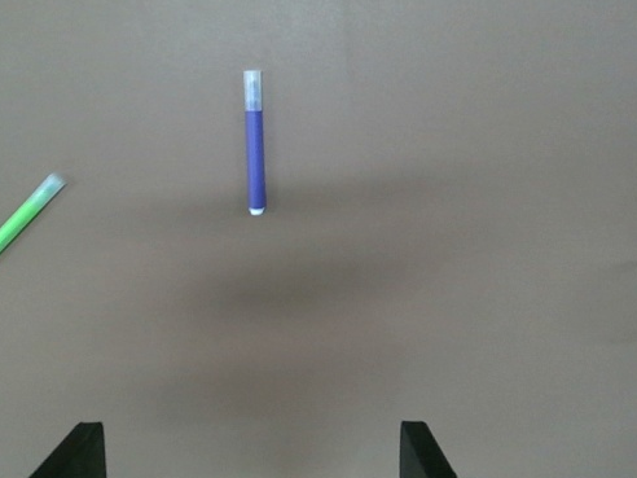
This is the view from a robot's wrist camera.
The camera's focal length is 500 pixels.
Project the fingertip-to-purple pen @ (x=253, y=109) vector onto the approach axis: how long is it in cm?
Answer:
30.7
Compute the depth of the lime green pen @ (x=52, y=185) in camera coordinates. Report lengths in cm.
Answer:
48.1
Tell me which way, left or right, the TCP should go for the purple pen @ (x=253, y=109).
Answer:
left
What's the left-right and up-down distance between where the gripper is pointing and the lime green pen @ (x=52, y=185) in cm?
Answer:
left by 21.4, up by 9.0
